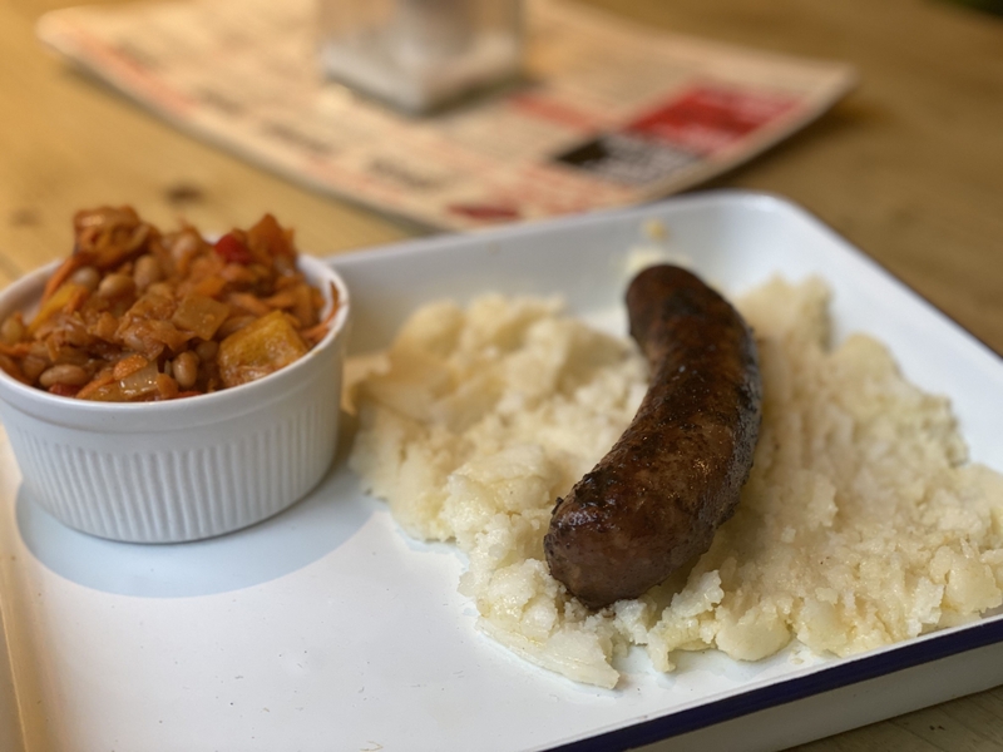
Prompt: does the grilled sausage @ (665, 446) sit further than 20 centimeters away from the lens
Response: yes

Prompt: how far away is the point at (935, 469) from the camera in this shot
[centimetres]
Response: 47.5 centimeters

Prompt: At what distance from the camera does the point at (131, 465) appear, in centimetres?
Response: 44.2 centimeters

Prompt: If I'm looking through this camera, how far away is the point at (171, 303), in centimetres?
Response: 45.6 centimeters

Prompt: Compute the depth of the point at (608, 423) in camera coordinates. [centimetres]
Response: 48.7 centimeters

